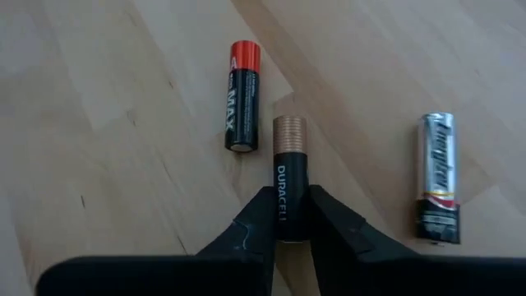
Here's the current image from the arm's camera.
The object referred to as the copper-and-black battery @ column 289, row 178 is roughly 4.5 cm long.
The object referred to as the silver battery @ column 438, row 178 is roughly 4.7 cm long.
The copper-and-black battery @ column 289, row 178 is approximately 1.3 cm in width.
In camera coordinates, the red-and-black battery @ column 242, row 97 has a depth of 10.7 cm.
